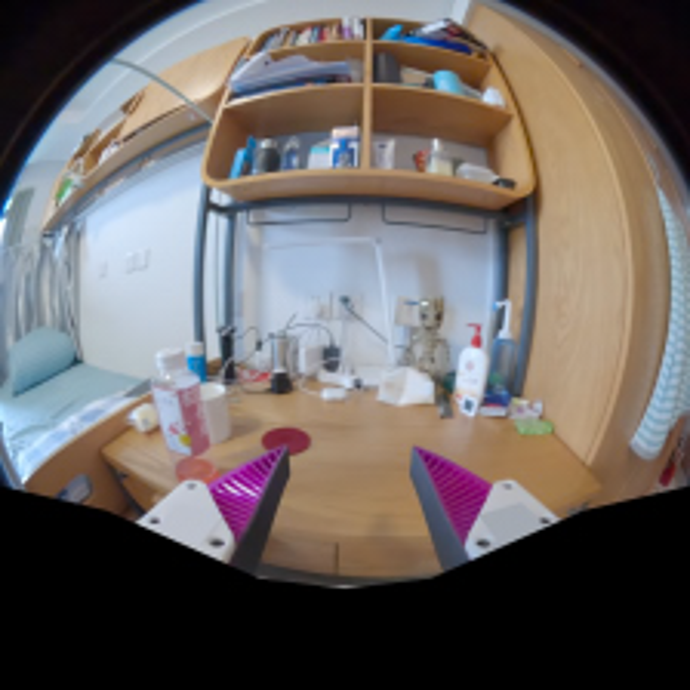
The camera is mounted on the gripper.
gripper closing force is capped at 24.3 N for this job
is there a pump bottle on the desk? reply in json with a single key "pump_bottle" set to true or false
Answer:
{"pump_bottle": true}
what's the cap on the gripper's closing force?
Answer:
the closing force is capped at 24.3 N.
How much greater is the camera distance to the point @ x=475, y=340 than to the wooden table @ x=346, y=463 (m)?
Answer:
~0.180m.
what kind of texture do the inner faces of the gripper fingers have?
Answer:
they're covered in purple-magenta ridges.
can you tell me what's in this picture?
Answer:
a fisheye view of a wooden desk with bottles, cables and other small items on it, shelves above, a bed off to the left and two gripper fingers reaching in from the bottom.
